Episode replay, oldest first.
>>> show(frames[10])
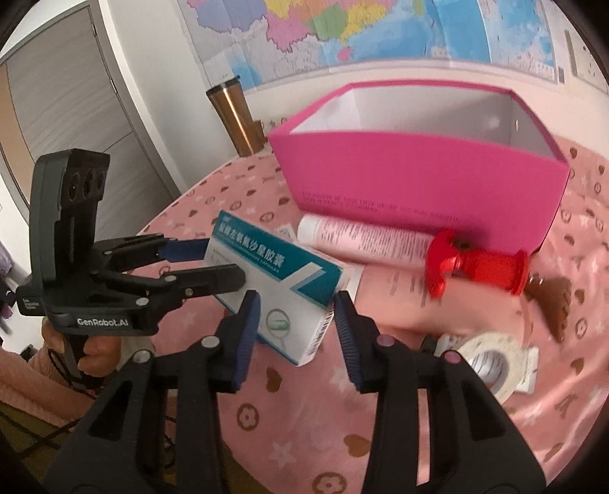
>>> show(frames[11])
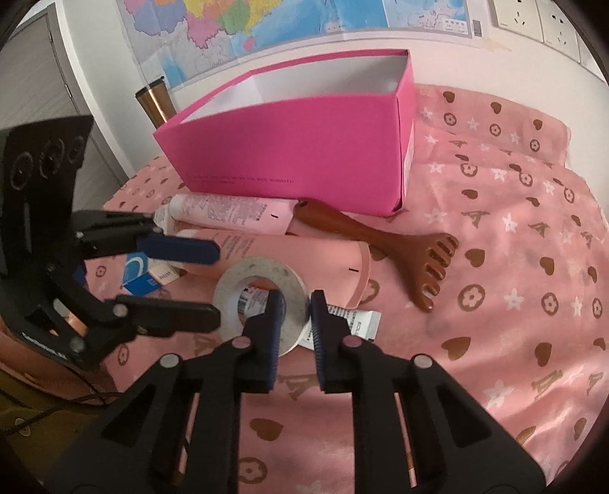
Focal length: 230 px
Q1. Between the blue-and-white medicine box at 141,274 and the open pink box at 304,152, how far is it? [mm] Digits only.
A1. 182

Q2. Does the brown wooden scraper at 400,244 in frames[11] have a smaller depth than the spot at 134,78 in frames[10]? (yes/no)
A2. yes

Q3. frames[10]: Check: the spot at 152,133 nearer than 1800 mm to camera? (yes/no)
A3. yes

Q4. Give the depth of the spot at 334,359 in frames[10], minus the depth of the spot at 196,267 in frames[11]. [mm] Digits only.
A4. -24

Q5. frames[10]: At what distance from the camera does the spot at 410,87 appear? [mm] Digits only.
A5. 286

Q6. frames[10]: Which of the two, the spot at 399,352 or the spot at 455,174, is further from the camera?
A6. spot at 455,174

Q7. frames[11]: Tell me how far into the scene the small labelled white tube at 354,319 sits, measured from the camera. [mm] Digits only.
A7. 131

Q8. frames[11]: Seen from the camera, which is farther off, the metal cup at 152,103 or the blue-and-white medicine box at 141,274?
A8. metal cup

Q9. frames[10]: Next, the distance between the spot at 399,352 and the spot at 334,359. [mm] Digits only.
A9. 98

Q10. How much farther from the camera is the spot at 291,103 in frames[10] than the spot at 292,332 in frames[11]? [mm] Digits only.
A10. 394

